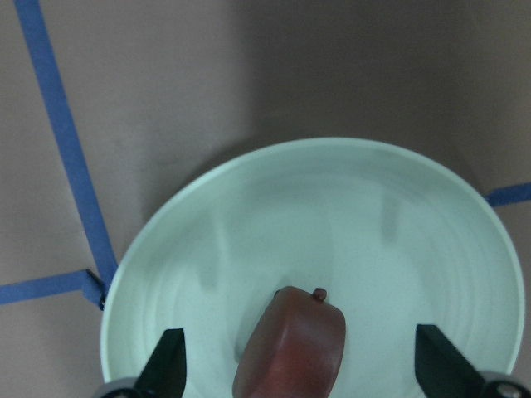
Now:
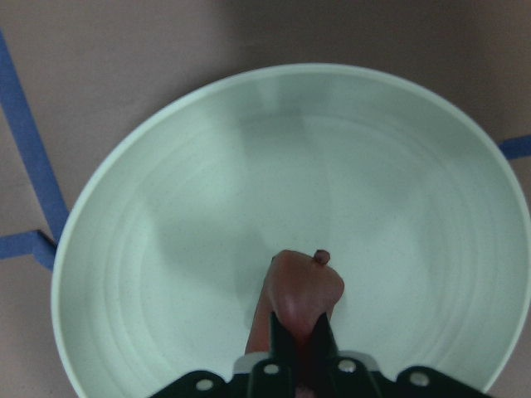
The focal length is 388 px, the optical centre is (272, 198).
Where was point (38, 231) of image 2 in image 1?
[87, 271]
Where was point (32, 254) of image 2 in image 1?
[81, 291]
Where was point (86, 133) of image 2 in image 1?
[133, 188]
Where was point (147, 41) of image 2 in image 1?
[187, 115]
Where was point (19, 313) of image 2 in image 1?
[65, 342]
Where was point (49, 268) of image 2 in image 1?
[94, 303]
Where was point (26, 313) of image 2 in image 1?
[72, 342]
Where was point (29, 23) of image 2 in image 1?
[92, 101]
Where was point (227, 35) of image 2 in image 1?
[253, 109]
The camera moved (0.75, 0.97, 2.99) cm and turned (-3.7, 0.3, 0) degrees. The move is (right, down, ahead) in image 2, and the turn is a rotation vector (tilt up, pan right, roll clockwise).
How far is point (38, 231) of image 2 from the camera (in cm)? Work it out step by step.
In image 1: (87, 271)
Lens distortion: small
With the camera's turn undone = (87, 271) rotated by (3.7, -0.3, 0) degrees = (86, 245)
Disparity in x = 86 - 38 = 48 px
Pixels from centre = 86 - 272 = -186 px
Depth = (focal length * move right - pixels from centre * move ahead) / disparity = (388 * 0.75 - (-186) * 2.99) / 48 = (291 - (-556.14)) / 48 = 847.14 / 48 = 17.6 cm
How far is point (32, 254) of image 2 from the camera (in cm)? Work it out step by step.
In image 1: (81, 291)
Lens distortion: small
With the camera's turn undone = (81, 291) rotated by (3.7, -0.3, 0) degrees = (81, 265)
Disparity in x = 81 - 32 = 49 px
Pixels from centre = 81 - 272 = -191 px
Depth = (focal length * move right - pixels from centre * move ahead) / disparity = (388 * 0.75 - (-191) * 2.99) / 49 = (291 - (-571.09)) / 49 = 862.09 / 49 = 17.6 cm
